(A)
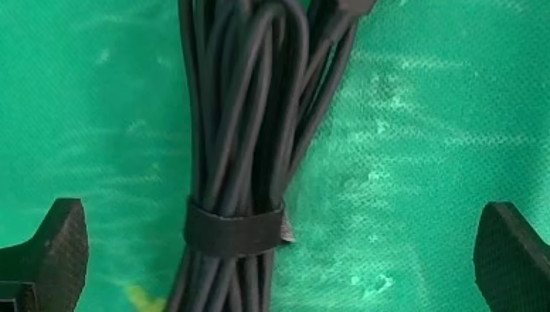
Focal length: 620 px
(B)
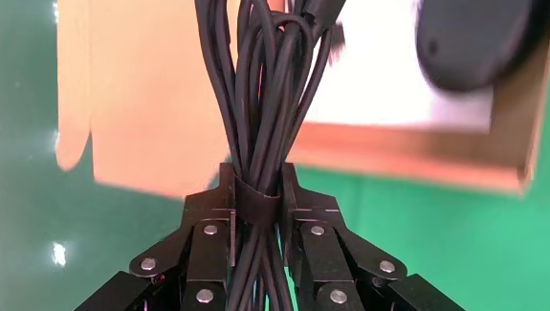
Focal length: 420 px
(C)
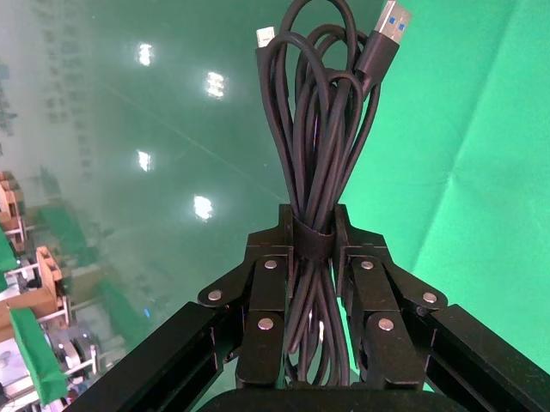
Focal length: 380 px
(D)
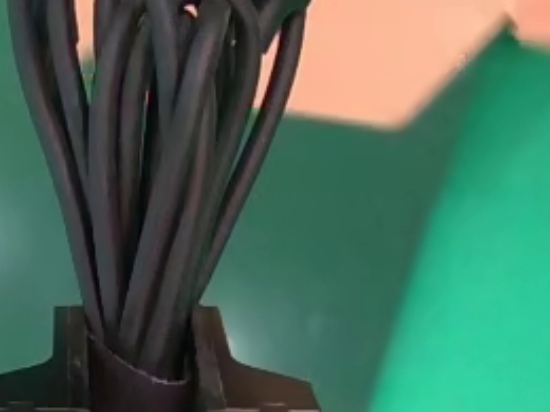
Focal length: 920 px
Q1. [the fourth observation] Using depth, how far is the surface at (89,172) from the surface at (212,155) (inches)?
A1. 0.8

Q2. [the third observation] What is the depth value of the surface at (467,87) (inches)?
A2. 10.1

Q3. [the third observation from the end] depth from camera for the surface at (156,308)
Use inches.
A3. 4.0

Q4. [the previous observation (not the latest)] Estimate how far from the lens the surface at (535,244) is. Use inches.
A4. 9.6

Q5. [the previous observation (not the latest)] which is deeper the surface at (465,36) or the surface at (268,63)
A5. surface at (465,36)

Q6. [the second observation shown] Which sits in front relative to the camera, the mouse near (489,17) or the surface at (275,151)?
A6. surface at (275,151)

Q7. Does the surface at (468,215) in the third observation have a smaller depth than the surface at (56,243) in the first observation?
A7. No

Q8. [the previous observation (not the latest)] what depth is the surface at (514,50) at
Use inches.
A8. 9.1

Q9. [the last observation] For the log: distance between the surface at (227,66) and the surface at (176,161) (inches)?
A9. 0.6

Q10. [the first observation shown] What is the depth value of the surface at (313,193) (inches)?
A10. 6.5

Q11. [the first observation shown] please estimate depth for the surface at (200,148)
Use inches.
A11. 5.9

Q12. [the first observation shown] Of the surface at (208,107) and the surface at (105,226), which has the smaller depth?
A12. surface at (208,107)

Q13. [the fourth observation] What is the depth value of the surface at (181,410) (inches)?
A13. 5.8

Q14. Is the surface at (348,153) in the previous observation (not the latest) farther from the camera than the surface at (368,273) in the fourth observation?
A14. No

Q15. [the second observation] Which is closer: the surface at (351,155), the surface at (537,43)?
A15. surface at (537,43)

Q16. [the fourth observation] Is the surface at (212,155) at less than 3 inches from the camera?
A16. No

